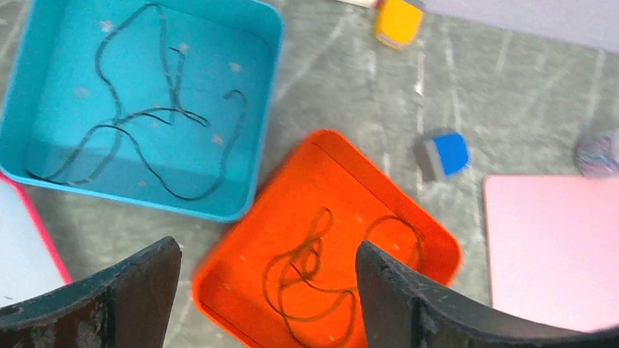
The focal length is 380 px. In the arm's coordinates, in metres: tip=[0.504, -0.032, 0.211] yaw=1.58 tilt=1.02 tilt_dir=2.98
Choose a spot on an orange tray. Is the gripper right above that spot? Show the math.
Orange tray: pixel (327, 177)
Where the gripper would land: (225, 242)
Gap right in the picture ≈ 0.105 m
Gap up in the picture ≈ 0.064 m
Picture right, in the arm's axes = (cos(yaw), sin(yaw)) = (cos(1.58), sin(1.58)) = (-0.009, 1.000)
Picture up, in the arm's axes = (-sin(yaw), cos(yaw)) = (-1.000, -0.009)
Move = gap right × picture right + gap up × picture up = 0.105 × (-0.009, 1.000) + 0.064 × (-1.000, -0.009) = (-0.065, 0.104) m
New position = tip + move = (0.504, -0.032) + (-0.065, 0.104) = (0.439, 0.072) m
Length of the move = √((-0.065)² + 0.104²) = 0.123 m
Lined up (within 0.02 m)? 0.123 ≥ 0.02, so no
